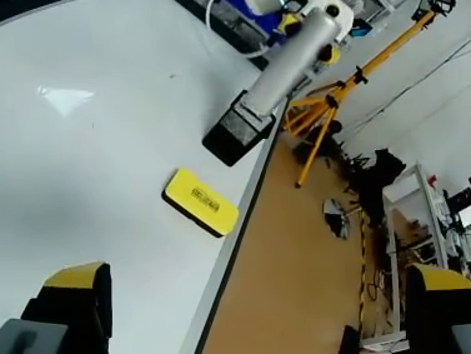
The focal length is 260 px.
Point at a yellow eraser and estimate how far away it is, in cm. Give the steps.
Location: (186, 193)
Endpoints: (171, 180), (232, 228)
Span in pixels = √((232 − 171)² + (228 − 180)²) = 78 px
Physical span ≈ 10.9 cm
Distance = focal length × physical span ÷ span in pixels = 260 × 10.9 ÷ 78 = 36.3 cm
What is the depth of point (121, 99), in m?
0.39
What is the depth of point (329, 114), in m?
1.91
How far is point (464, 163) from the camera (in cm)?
257.4
